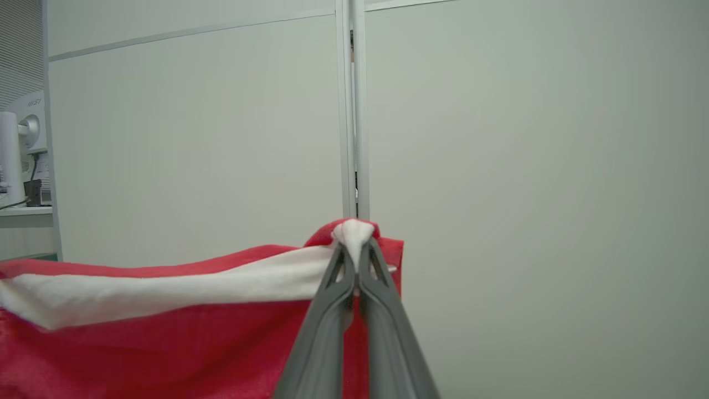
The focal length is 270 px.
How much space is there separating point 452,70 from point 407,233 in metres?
0.452

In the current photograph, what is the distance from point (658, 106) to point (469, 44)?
1.626ft

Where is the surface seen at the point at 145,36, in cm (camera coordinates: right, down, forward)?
(-70.1, -61.5, 88.0)

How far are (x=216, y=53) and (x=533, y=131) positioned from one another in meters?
0.949

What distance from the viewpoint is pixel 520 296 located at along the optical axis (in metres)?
0.711

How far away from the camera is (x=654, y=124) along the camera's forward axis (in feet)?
2.116

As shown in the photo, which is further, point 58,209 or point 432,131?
point 58,209

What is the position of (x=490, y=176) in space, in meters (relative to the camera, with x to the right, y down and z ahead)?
(0.357, -0.117, 0.716)

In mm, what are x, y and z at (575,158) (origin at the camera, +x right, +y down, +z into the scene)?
(561, -158, 681)

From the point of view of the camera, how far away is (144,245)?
2.942 feet

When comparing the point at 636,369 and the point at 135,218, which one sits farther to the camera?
the point at 135,218

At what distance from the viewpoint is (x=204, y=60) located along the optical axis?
2.779ft

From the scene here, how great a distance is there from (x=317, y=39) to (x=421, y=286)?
76.6 cm

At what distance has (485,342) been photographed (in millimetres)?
728

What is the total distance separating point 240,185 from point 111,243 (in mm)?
530

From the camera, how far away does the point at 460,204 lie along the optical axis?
73.2cm

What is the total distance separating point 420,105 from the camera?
737mm

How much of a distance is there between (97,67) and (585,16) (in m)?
1.521

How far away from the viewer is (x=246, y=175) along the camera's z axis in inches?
32.67

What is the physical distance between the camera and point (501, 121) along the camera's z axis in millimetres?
705

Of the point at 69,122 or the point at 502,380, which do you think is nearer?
the point at 502,380
